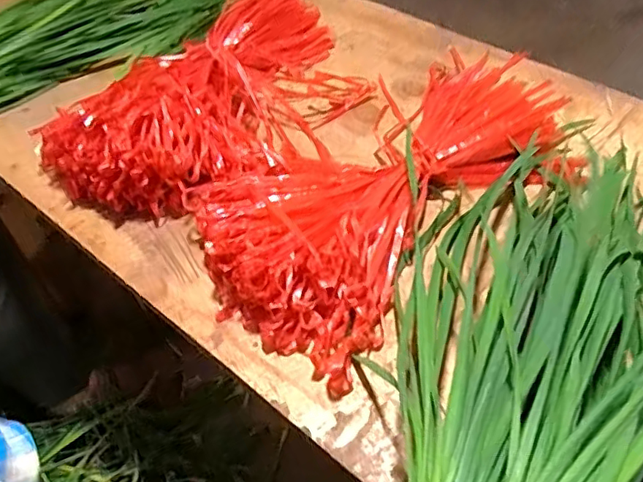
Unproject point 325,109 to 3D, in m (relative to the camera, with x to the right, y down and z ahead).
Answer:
(0.004, -0.135, 0.589)

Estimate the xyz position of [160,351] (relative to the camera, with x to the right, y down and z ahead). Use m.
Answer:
(-0.291, 0.200, 1.028)

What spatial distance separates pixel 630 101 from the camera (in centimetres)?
57.4

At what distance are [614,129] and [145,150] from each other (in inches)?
16.93

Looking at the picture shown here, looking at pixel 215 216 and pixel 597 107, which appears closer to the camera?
pixel 215 216

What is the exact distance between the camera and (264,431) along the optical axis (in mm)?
988

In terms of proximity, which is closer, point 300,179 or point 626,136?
point 300,179

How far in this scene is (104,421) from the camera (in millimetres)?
933

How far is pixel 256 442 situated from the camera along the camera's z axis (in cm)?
98.1

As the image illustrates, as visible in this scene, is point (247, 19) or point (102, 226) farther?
point (247, 19)

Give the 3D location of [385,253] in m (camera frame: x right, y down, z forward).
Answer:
(0.049, 0.009, 0.438)

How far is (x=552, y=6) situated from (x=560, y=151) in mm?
1605

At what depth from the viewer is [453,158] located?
0.498m

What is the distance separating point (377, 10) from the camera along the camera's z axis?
2.286 feet

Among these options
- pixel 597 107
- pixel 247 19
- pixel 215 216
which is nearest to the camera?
pixel 215 216

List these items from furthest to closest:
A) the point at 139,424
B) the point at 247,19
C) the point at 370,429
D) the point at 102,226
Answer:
1. the point at 139,424
2. the point at 247,19
3. the point at 102,226
4. the point at 370,429

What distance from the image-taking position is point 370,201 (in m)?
0.452

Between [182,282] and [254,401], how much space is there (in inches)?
23.58

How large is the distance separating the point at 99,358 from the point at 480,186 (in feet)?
2.442

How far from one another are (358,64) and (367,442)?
0.428 metres

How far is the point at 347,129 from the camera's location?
56.7 centimetres

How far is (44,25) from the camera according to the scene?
26.90 inches

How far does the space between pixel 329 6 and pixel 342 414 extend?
513mm
